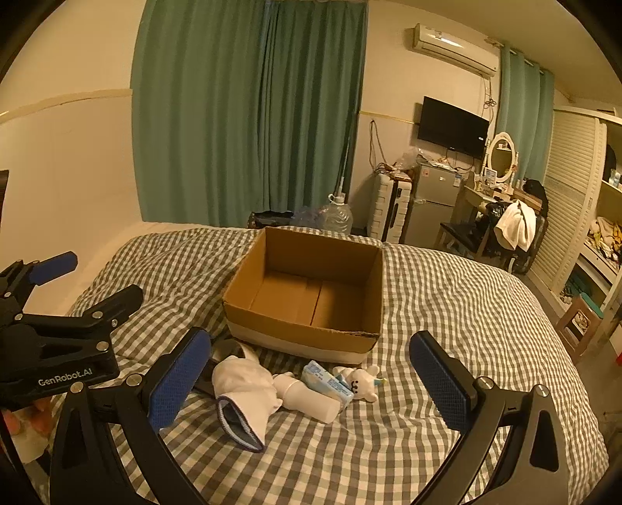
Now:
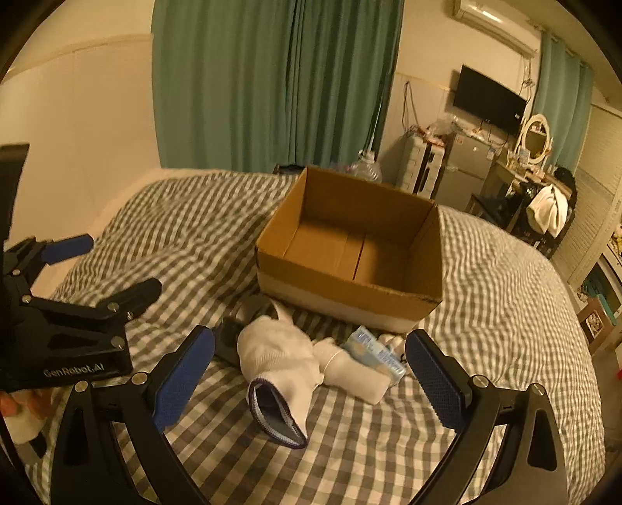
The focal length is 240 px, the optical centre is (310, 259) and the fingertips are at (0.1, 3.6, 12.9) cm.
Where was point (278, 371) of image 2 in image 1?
[239, 393]
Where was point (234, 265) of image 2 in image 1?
[209, 315]
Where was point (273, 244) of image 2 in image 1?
[238, 298]
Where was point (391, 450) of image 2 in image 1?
[338, 457]
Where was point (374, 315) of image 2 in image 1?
[326, 351]
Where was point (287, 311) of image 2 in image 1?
[254, 352]
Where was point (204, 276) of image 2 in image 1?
[184, 325]
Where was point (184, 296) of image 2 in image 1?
[169, 341]
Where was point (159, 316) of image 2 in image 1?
[149, 357]
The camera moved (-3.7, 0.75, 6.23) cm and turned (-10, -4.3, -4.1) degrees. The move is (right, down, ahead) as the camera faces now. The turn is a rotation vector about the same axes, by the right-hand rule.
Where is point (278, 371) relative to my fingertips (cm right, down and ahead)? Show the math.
Match in image 1: (239, 393)
Lens distortion: too large to triangulate
Estimated depth: about 16.0 cm
Right of the camera: about -2.3 cm
Down from the camera: about 8.1 cm
Offset = (right, down, depth) - fingertips = (-2.3, 8.1, 16.0) - (0.1, 3.6, 12.9) = (-2.4, 4.5, 3.1) cm
Between the fingers? no
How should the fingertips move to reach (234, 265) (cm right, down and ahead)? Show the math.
Match in image 1: (209, 315)
Lens distortion: small
With the camera's turn undone = (209, 315) rotated by (10, 4.3, 4.1) degrees = (229, 265)
Parallax in x = 229 - 234 = -5 px, too small to triangulate
Estimated depth: about 35.7 cm
Right of the camera: about -11.6 cm
Down from the camera: about 0.9 cm
Offset = (right, down, depth) - fingertips = (-11.6, 0.9, 35.7) - (0.1, 3.6, 12.9) = (-11.7, -2.7, 22.8) cm
Between the fingers? no
